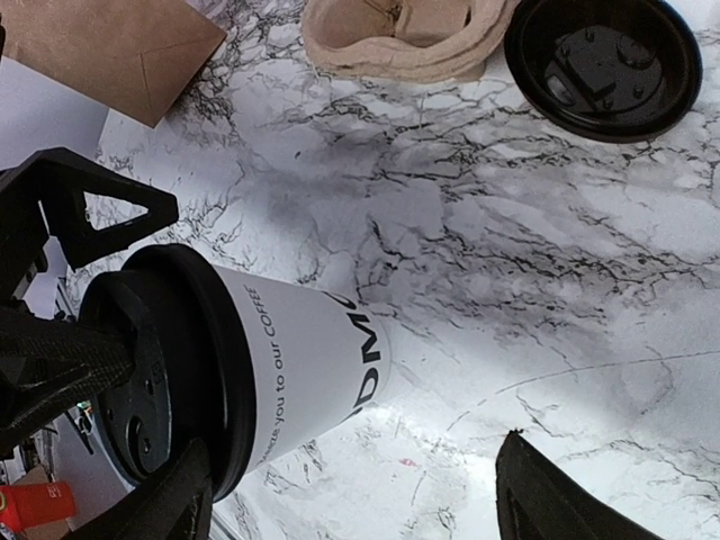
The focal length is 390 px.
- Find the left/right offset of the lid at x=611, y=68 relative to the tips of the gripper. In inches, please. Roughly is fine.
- right: 5 in
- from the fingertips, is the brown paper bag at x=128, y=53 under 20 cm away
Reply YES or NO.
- NO
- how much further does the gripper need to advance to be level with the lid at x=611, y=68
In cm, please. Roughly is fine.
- 10 cm
